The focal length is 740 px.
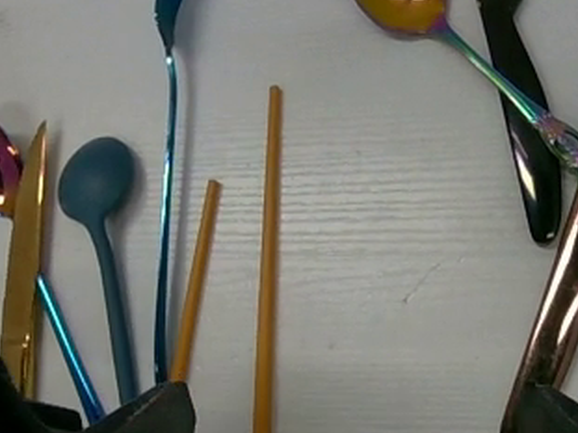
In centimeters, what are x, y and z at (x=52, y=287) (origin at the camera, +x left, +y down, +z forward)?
(11.2, 3.4, 35.7)

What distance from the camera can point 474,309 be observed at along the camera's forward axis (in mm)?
276

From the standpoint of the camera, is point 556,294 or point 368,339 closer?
point 556,294

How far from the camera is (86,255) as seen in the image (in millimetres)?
353

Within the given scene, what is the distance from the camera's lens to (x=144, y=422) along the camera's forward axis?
0.392ft

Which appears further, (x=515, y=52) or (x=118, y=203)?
(x=118, y=203)

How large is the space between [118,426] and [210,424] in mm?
203

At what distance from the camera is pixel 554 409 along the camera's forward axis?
117 mm

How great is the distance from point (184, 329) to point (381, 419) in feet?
0.313

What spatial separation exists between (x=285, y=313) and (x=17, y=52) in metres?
0.205

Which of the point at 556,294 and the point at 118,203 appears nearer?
the point at 556,294

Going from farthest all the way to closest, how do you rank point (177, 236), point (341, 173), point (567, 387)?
point (177, 236)
point (341, 173)
point (567, 387)

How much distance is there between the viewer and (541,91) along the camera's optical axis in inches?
11.09

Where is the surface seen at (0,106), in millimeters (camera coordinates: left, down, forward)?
(146, -55, 394)

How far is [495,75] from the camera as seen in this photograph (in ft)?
0.941

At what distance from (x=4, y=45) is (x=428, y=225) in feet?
0.811

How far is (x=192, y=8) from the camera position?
0.360 meters

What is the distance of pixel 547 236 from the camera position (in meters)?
0.269

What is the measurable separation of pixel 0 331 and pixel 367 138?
0.197 m

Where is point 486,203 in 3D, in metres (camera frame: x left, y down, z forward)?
(-0.077, -0.005, 0.284)

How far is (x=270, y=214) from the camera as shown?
1.041ft

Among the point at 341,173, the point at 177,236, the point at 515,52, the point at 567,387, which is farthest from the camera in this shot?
the point at 177,236

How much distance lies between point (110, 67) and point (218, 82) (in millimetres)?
61
